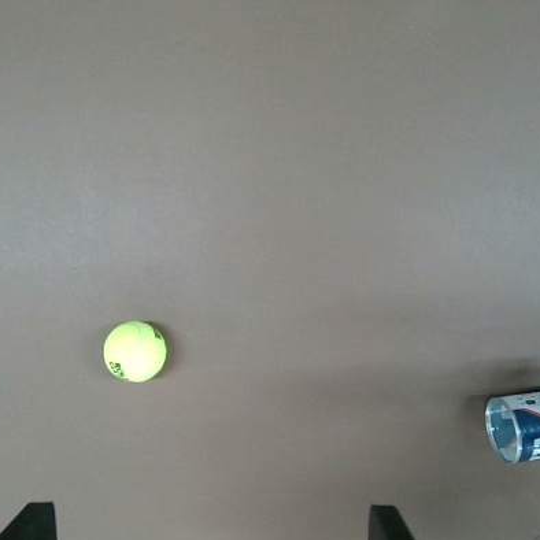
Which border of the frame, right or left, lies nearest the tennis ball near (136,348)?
left
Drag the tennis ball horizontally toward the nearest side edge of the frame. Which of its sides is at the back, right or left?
right
